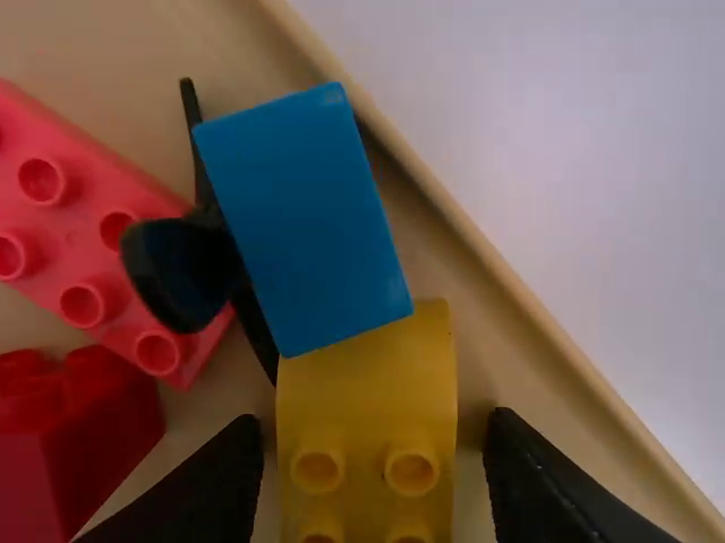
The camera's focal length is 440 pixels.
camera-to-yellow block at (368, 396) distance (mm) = 77
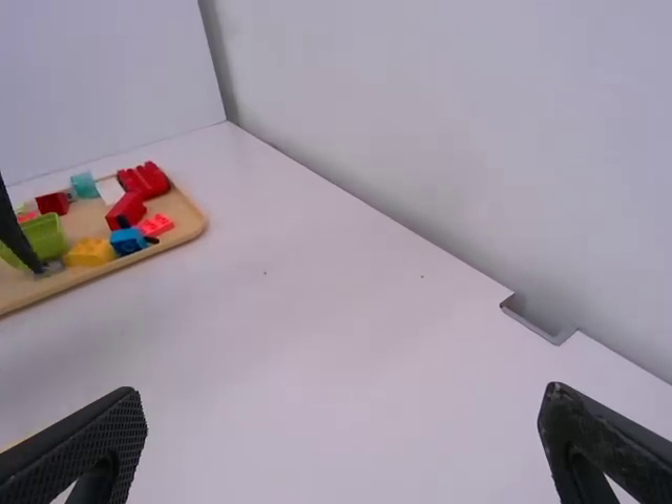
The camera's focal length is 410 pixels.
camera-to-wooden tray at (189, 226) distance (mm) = 552
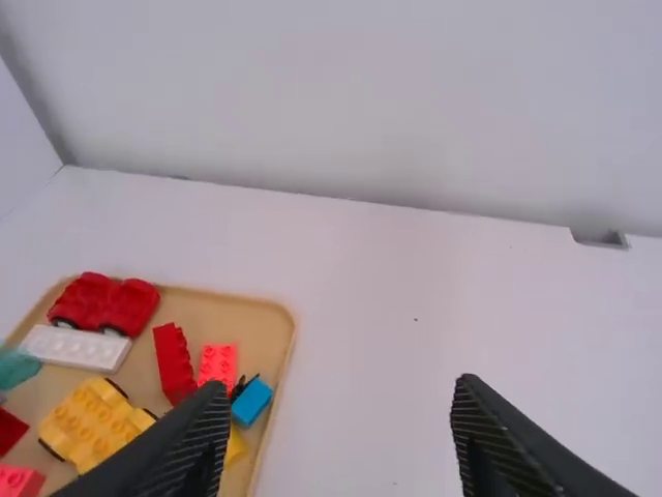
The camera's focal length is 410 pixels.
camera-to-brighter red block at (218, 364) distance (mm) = 364
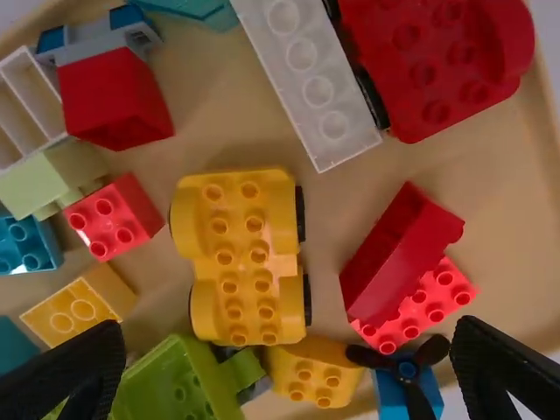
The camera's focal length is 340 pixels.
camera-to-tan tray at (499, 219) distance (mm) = 174
